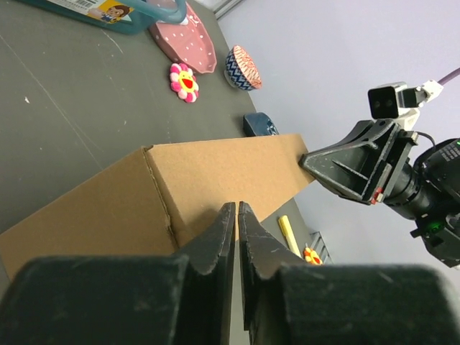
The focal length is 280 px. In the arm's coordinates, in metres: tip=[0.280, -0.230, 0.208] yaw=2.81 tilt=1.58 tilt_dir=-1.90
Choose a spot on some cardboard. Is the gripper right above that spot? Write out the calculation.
Cardboard: pixel (144, 206)
Going straight down, the gripper lands at: (61, 283)
Gap right in the picture ≈ -0.038 m, after correcting for the viewing angle (in raw pixels, the point is right of the landing spot)
Gap up in the picture ≈ -0.009 m, after correcting for the viewing angle (in raw pixels, the point is above the landing spot)
Picture right, in the arm's axes = (cos(yaw), sin(yaw)) = (cos(2.81), sin(2.81)) = (-0.946, 0.326)
Picture up, in the arm's axes = (-sin(yaw), cos(yaw)) = (-0.326, -0.946)
Move = gap right × picture right + gap up × picture up = -0.038 × (-0.946, 0.326) + (-0.009) × (-0.326, -0.946) = (0.039, -0.004) m
New position = tip + move = (0.280, -0.230) + (0.039, -0.004) = (0.319, -0.234) m
Distance to move = √(0.039² + (-0.004)²) = 0.039 m
Lined up (within 0.02 m)? 0.039 ≥ 0.02, so no
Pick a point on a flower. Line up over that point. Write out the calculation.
Flower: pixel (184, 84)
Going straight down, the gripper lands at: (61, 283)
Gap right in the picture ≈ 0.058 m
Gap up in the picture ≈ 0.356 m
Picture right, in the arm's axes = (cos(yaw), sin(yaw)) = (cos(2.81), sin(2.81)) = (-0.946, 0.326)
Picture up, in the arm's axes = (-sin(yaw), cos(yaw)) = (-0.326, -0.946)
Move = gap right × picture right + gap up × picture up = 0.058 × (-0.946, 0.326) + 0.356 × (-0.326, -0.946) = (-0.171, -0.318) m
New position = tip + move = (0.280, -0.230) + (-0.171, -0.318) = (0.109, -0.548) m
Distance to move = √((-0.171)² + (-0.318)²) = 0.361 m
Lined up before moving (within 0.02 m)? 0.361 ≥ 0.02, so no
